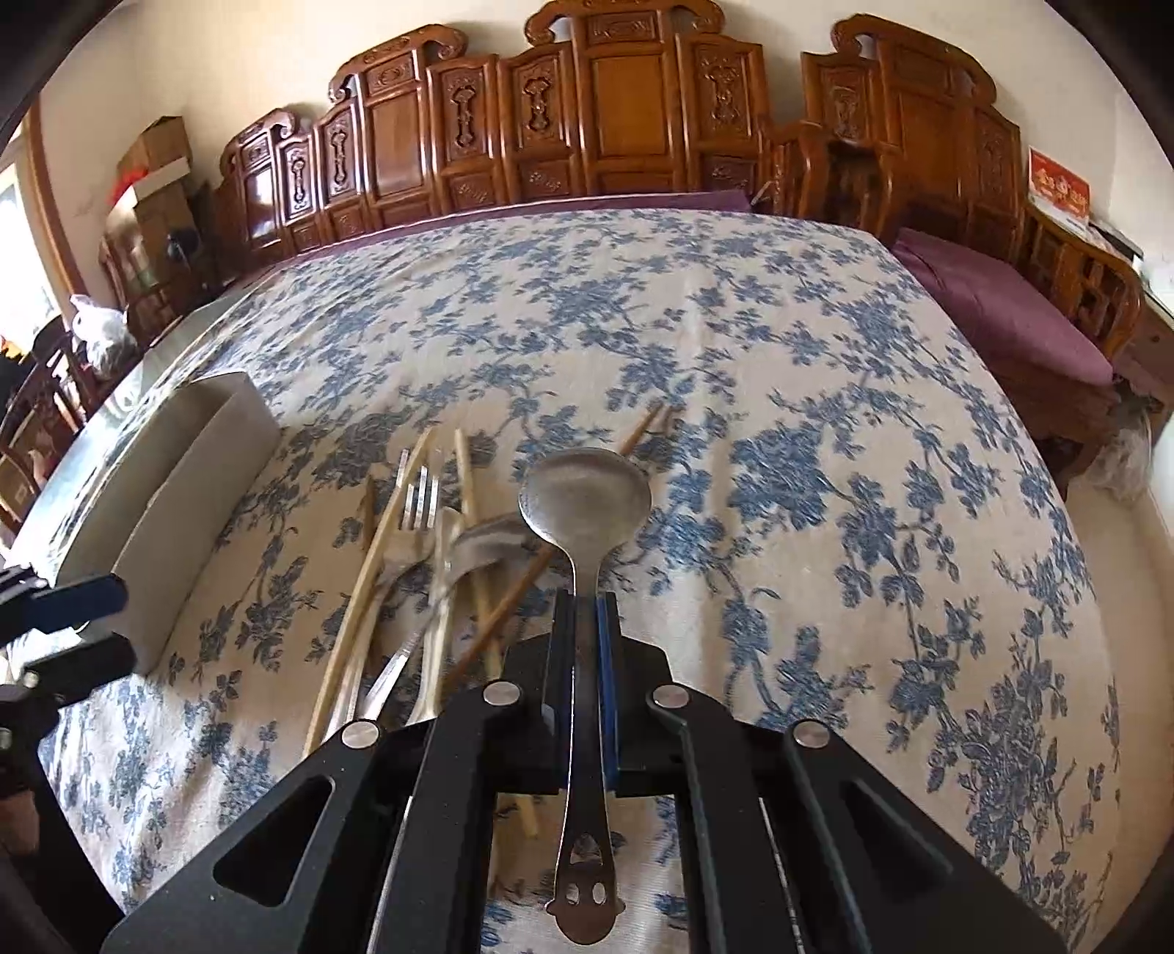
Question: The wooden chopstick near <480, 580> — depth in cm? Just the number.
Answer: 18

